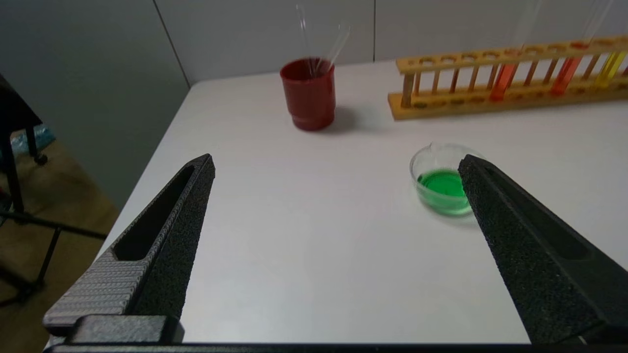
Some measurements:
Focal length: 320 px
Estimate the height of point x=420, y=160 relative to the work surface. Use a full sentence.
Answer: Relative to the work surface, the height of point x=420, y=160 is 1.2 inches.
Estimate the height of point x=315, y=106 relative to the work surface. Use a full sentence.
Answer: Measured up from the work surface, point x=315, y=106 is at 1.8 inches.
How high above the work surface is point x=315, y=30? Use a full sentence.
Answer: Point x=315, y=30 is 2.8 inches above the work surface.
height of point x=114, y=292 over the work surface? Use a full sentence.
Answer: Relative to the work surface, the height of point x=114, y=292 is 9.6 inches.
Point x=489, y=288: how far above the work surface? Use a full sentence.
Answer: Point x=489, y=288 is 0.0 inches above the work surface.
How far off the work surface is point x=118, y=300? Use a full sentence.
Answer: Relative to the work surface, the height of point x=118, y=300 is 9.6 inches.
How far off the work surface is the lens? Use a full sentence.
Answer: The lens's height over the work surface is 11.9 inches.
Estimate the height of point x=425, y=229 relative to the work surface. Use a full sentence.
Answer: Point x=425, y=229 is 0.0 inches above the work surface.
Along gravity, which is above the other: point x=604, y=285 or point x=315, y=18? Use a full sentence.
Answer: Of point x=604, y=285 and point x=315, y=18, point x=604, y=285 is higher.
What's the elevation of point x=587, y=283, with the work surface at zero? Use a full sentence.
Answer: Relative to the work surface, the height of point x=587, y=283 is 9.1 inches.
